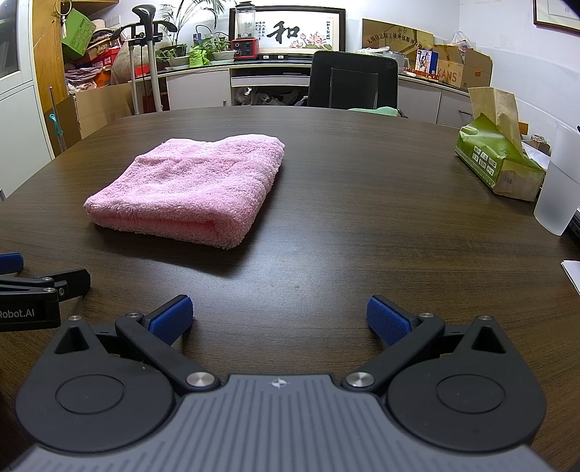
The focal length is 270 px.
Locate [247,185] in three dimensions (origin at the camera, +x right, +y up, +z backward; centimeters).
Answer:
(-2.8, 4.3, -21.6)

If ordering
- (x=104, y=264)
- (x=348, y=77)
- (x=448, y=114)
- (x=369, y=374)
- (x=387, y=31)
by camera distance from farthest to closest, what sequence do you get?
(x=387, y=31) → (x=448, y=114) → (x=348, y=77) → (x=104, y=264) → (x=369, y=374)

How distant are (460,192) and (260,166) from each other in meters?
0.24

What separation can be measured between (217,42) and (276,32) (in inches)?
21.22

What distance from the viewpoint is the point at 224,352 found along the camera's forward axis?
0.14 m

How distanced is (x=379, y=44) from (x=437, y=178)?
6.381ft

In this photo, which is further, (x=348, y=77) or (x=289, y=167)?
(x=348, y=77)

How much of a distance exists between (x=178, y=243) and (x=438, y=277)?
0.20 m

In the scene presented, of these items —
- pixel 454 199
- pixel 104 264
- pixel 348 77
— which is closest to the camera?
pixel 104 264

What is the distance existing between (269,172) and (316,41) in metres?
1.96

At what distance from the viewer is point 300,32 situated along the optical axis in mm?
1577

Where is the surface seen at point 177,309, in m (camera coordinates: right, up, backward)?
(-0.046, -0.031, -0.110)

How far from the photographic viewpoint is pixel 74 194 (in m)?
0.28

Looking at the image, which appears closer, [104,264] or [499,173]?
[104,264]

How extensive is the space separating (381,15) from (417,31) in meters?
0.30

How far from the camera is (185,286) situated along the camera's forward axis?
17.1cm

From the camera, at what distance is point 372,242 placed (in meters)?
0.21

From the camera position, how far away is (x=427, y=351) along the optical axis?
7.2cm

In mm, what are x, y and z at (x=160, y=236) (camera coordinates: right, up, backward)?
(-98, 2, -205)

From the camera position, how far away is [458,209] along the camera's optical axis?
0.25m

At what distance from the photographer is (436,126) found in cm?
53.6

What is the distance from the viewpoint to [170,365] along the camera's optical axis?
0.06 m

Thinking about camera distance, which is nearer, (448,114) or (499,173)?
(499,173)
